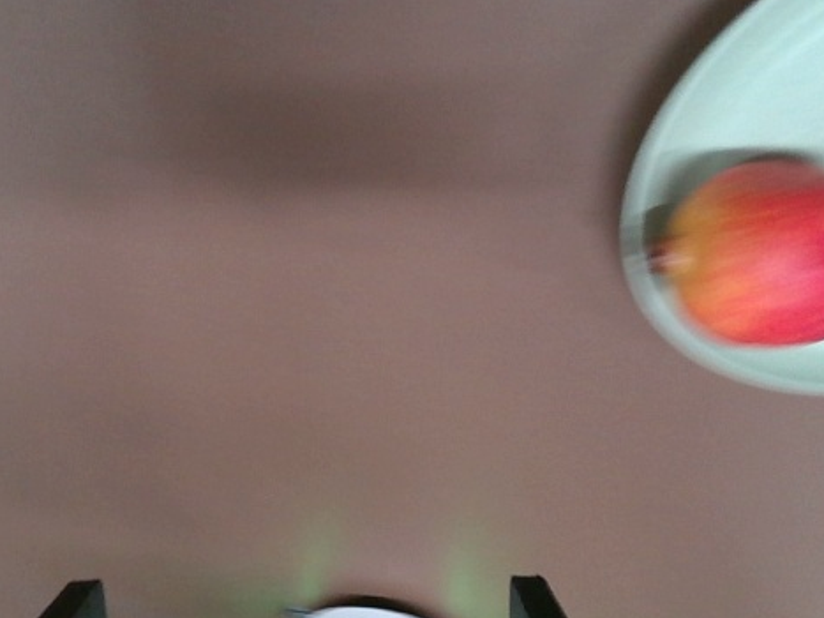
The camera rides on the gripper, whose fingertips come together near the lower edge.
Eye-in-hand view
With 20 cm more along my pointing direction, would I still be short of the green plate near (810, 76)? Yes or no?
Answer: No
Find how much the green plate is above or below the end effector axis, per the wrist camera. Answer in a sentence.
Answer: For the arm to point straight at the green plate, its up/down shift in the gripper's own frame is 15.0 cm up.
gripper to the red fruit near (775, 253) move?? left right up down fwd back
Answer in a sentence.
Answer: Expressed in the hand's own frame, the displacement to the red fruit near (775, 253) is 17.0 cm to the right, 8.1 cm up and 9.9 cm forward.
Which side of the fingers is the green plate on, and how far over? Answer in a sentence.
Answer: The arm's lateral step to align the jaws with the green plate is 19.0 cm to the right.
